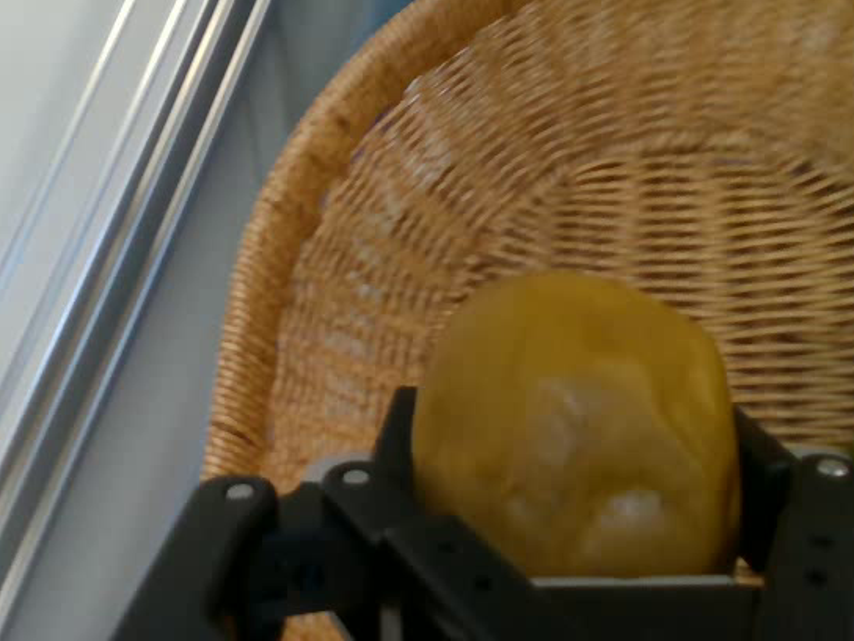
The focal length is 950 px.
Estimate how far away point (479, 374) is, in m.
0.145
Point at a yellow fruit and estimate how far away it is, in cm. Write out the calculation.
Position in the image: (576, 431)
Edge pixels: (413, 424), (733, 424)
Size in pixels = 733 - 413 = 320 px
Physical size ≈ 4.9 cm
Distance = focal length × physical size / size in pixels = 950 × 4.9 / 320 = 14.5 cm
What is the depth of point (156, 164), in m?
0.457
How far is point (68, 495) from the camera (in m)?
0.445
